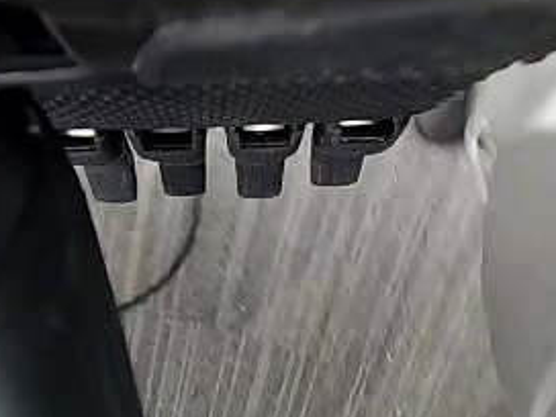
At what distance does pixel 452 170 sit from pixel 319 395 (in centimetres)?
27.6

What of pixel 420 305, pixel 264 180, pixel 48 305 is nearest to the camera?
pixel 48 305

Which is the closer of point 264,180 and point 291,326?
point 264,180

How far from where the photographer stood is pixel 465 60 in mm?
66

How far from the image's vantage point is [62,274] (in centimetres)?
5.7

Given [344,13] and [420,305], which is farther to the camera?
[420,305]

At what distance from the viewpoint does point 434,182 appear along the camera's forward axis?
0.617 m

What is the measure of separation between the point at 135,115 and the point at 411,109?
0.040 meters

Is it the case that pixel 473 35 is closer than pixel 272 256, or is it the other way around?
pixel 473 35

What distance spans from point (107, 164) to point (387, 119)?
5.1 centimetres

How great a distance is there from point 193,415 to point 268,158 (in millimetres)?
636

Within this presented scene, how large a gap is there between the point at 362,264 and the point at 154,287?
0.754ft

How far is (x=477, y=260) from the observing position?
63.2cm

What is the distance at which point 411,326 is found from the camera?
2.134ft

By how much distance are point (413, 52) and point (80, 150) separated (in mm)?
66

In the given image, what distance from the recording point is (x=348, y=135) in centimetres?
11.9

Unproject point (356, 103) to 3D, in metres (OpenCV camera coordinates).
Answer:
(0.011, -0.014, 0.090)

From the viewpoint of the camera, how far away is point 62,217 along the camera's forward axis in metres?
0.060

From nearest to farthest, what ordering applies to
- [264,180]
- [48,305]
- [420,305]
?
[48,305] → [264,180] → [420,305]

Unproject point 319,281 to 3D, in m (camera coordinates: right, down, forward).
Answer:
(0.043, 0.077, 0.654)

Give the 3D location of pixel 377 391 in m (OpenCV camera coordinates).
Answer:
(0.109, 0.201, 0.671)

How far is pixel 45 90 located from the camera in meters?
0.077

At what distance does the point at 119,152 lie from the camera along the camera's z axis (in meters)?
0.115
